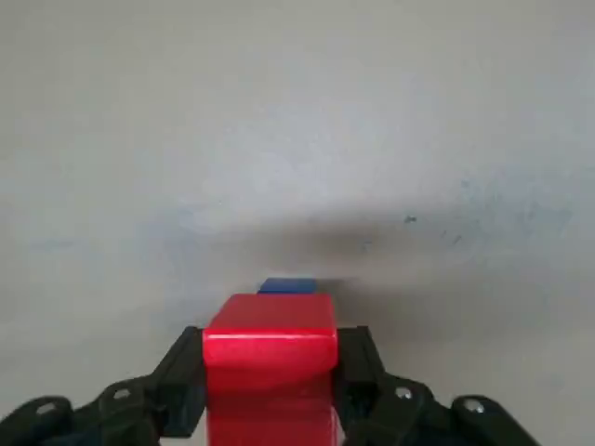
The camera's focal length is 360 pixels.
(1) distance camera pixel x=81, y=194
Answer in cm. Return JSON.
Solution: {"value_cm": 24.0}
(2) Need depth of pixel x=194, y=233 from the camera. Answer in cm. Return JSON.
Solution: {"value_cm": 23.7}
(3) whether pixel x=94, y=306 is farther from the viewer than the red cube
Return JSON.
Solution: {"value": true}
